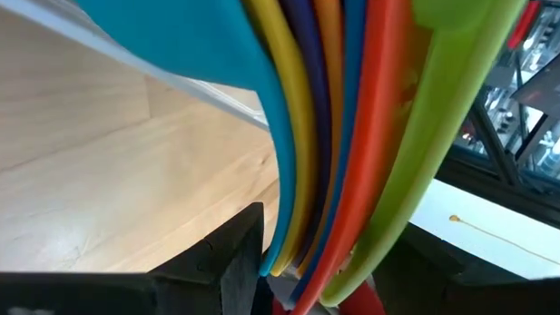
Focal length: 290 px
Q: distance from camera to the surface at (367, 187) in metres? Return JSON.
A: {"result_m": 0.060}
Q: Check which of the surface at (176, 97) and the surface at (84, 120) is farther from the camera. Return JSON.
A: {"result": "surface at (176, 97)"}
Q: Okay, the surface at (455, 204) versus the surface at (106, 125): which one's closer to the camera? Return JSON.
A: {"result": "surface at (106, 125)"}
